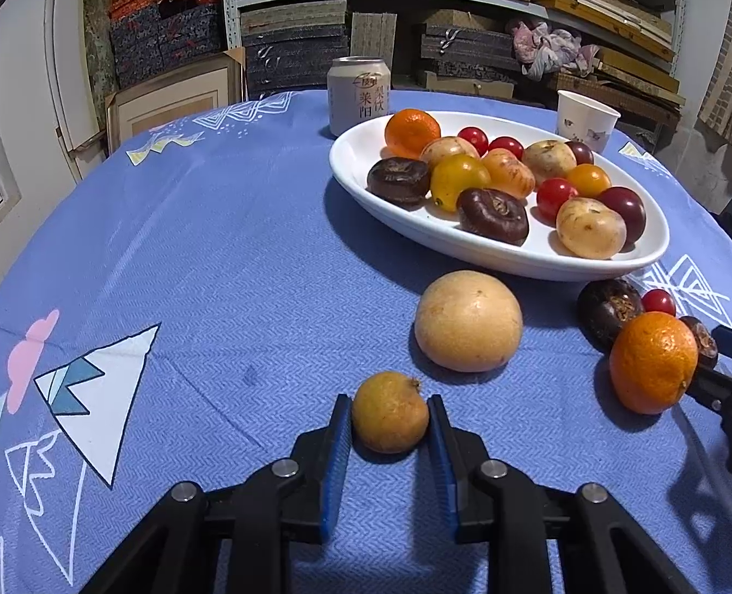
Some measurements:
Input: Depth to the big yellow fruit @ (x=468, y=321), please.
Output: 4.7 inches
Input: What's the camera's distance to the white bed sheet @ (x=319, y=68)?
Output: This image doesn't seem to have a white bed sheet in it.
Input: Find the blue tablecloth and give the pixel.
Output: (x=202, y=249)
